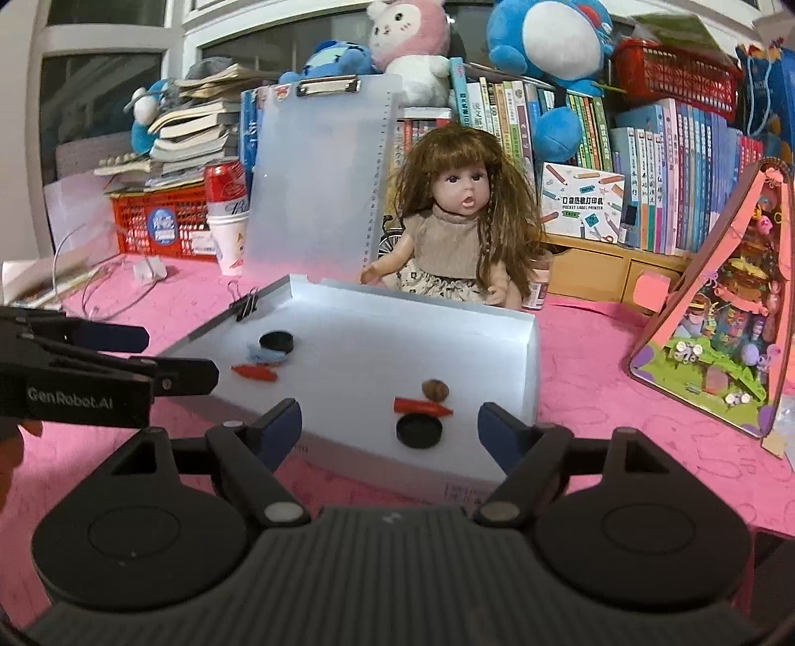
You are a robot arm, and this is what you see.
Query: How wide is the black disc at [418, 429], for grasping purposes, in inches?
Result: Roughly 1.3 in.
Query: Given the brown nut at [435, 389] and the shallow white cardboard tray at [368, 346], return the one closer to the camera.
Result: The brown nut.
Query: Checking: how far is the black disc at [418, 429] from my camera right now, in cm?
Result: Roughly 26.2 cm.
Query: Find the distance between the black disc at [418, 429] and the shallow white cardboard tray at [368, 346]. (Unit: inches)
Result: Roughly 4.8 in.
